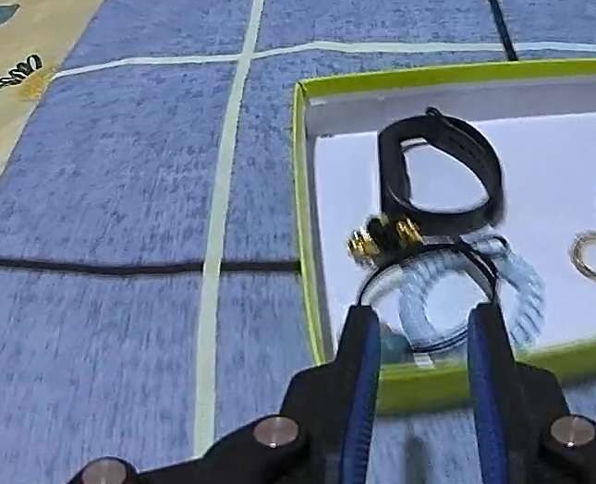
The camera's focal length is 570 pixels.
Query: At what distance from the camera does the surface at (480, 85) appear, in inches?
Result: 10.3 in from the camera.
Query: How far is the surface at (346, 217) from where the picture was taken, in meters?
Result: Its depth is about 0.244 m.
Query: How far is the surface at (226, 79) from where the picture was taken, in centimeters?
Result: Roughly 31.8 cm from the viewpoint.
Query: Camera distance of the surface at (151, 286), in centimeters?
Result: I'd say 23.2 cm.
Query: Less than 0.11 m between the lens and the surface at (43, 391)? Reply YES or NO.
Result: NO
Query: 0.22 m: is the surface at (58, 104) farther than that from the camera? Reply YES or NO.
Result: YES
